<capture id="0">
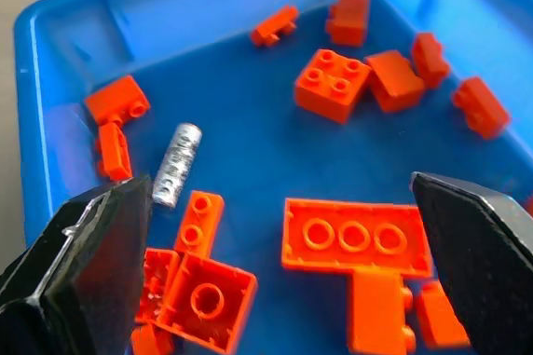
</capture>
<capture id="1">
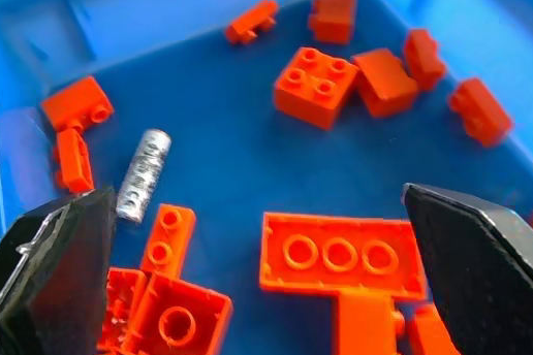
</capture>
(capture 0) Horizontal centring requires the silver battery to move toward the right.
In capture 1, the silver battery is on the left.
